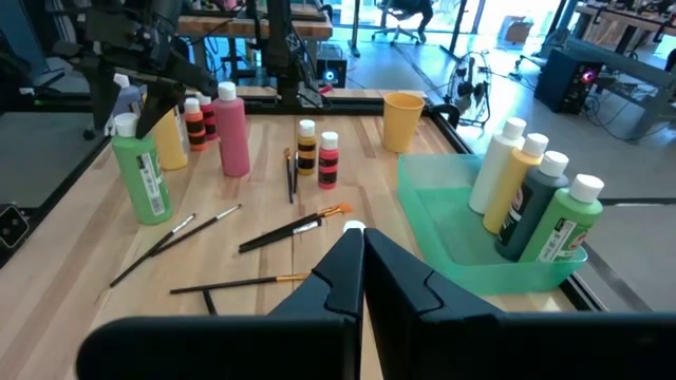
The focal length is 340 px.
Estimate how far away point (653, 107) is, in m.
2.65
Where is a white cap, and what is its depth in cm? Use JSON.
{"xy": [555, 159], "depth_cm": 41.3}
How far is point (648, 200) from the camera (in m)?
2.09
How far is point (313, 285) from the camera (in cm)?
6.8
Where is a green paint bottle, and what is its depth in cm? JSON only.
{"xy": [134, 151], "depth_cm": 43.1}
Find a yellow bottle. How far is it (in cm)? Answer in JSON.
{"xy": [524, 157], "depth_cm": 46.1}
